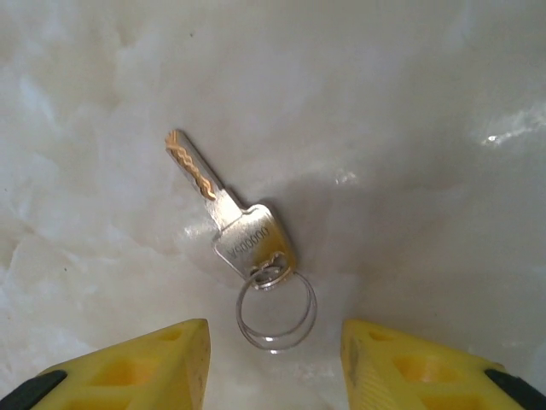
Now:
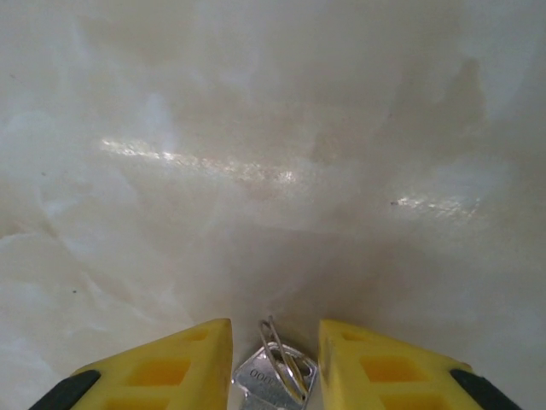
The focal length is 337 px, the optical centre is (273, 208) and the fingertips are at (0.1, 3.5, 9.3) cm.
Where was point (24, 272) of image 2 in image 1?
[35, 274]
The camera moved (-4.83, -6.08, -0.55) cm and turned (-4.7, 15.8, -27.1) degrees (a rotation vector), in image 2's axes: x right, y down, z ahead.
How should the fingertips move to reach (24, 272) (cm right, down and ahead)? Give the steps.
Same point in image 1: (35, 274)
Lens distortion: small
With the camera's turn undone = (35, 274) rotated by (4.7, -15.8, 27.1) degrees = (-140, 86)
Parallax in y = 86 − 272 = -186 px
Pixels from centre = 86 − 208 = -122 px
Depth = (focal length × move down − pixels from centre × move ahead) ÷ parallax = (337 × (-6.08) − (-122) × (-0.55)) ÷ (-186) = (-2048.96 − 67.1) ÷ (-186) = -2116.06 ÷ (-186) = 11.4 cm
Right of the camera = (x − centre x) × depth ÷ focal length = (24 − 273) × 11.4 ÷ 337 = -8.4 cm
Down from the camera = (y − centre y) × depth ÷ focal length = (272 − 208) × 11.4 ÷ 337 = 2.2 cm
From the fingertips = (right, down, depth) − fingertips = (-8.4, 2.2, 11.4) − (0.1, 3.5, 9.3) = (-8.5, -1.3, 2.1) cm
Would closing now pinch that exact spot? no
